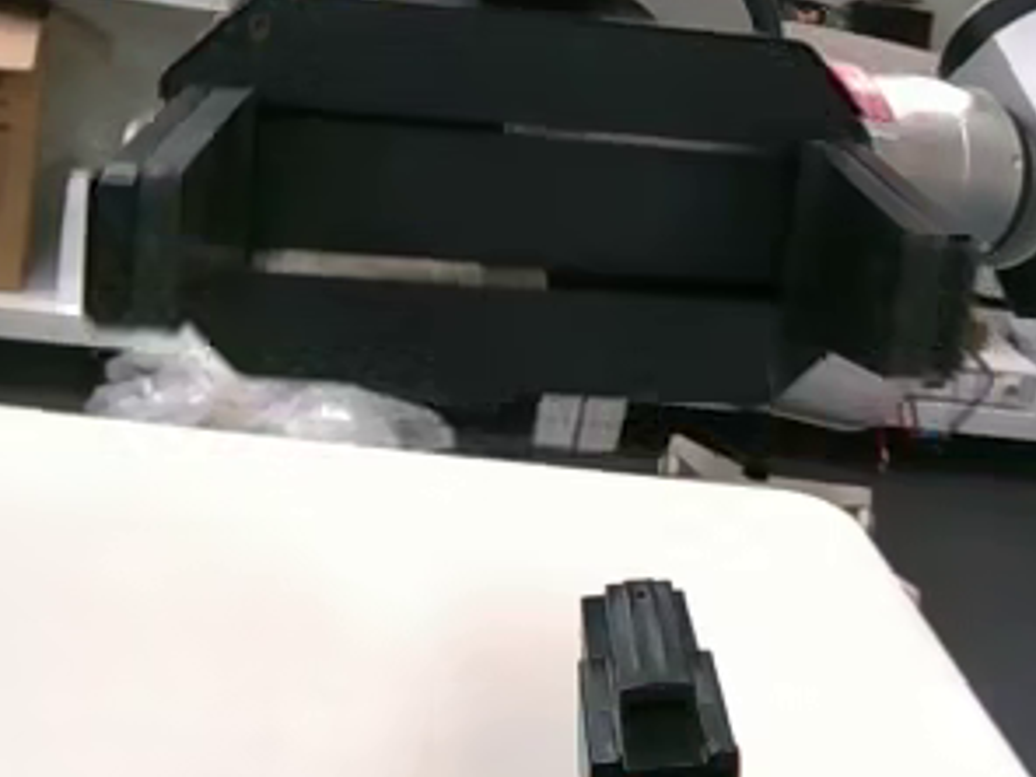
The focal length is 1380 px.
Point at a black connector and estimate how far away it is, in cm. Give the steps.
Location: (652, 712)
Opposite edges: (582, 704), (718, 690)
Size in pixels = sqrt((718 - 582)^2 + (704 - 690)^2) = 137 px
Physical size: about 1.2 cm
Depth = focal length * physical size / size in pixels = 1380 * 1.2 / 137 = 12.1 cm
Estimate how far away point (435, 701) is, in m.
0.723
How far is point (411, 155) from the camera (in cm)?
22.3
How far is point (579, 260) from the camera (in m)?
0.226
